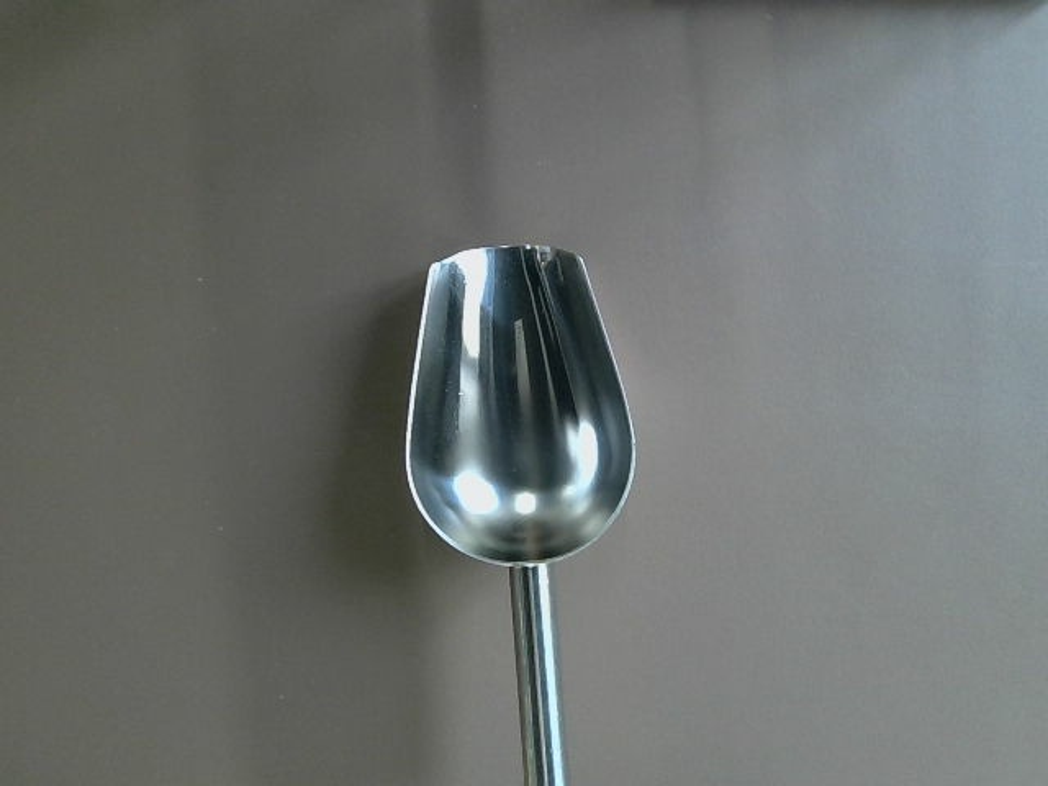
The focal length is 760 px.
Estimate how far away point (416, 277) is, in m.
0.36
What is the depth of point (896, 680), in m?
0.36
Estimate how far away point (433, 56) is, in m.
0.36
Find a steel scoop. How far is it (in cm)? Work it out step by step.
Pixel: (516, 411)
Opposite edges: (423, 515), (616, 515)
Apparent span = 616 - 423 = 193 px
True span ≈ 8.1 cm
Distance = focal length * true span / apparent span = 760 * 8.1 / 193 = 31.9 cm
